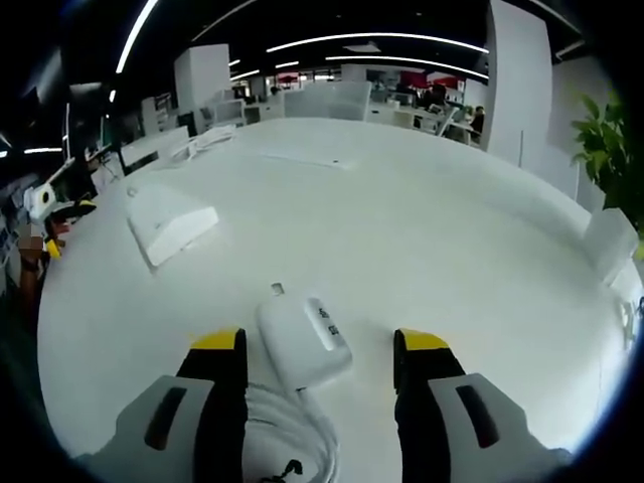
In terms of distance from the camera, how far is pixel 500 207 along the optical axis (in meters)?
0.25

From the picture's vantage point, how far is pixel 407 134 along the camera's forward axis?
2.098 ft

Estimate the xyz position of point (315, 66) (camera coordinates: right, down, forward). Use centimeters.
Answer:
(-15.3, -400.1, 367.5)

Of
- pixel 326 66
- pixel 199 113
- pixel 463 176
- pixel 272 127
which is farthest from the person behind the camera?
pixel 326 66

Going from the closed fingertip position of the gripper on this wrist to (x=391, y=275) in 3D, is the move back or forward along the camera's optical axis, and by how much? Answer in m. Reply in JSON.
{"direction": "forward", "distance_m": 0.033}

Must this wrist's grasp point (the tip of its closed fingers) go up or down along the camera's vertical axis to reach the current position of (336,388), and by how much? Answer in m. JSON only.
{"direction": "down", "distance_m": 0.028}

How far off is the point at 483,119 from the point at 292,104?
234.7 cm

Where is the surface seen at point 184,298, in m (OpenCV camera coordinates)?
(-0.112, 0.047, 0.142)

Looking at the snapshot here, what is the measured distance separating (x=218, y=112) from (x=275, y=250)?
123.08 inches

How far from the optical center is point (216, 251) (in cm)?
18.5

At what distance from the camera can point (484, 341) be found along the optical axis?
4.16 inches

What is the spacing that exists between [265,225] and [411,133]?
716 mm

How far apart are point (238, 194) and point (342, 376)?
258mm

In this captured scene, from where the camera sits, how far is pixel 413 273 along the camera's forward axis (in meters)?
0.16

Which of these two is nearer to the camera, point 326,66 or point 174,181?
point 174,181

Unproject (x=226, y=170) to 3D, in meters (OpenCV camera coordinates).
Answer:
(-0.182, -0.134, 0.362)

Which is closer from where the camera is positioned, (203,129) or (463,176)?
(463,176)

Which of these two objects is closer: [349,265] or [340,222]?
[349,265]

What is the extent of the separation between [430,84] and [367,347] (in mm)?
4709

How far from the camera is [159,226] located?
172 millimetres

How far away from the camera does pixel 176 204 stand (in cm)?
20.8

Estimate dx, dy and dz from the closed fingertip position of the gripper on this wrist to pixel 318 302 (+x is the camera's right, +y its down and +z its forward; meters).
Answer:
(-0.013, -0.024, -0.025)

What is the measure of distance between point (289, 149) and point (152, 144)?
2054 millimetres

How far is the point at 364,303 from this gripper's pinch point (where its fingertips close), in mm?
26

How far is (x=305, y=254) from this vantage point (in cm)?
18.1

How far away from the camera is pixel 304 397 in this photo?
0.303 ft

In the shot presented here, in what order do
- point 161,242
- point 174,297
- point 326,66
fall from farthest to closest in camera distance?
point 326,66 > point 161,242 > point 174,297
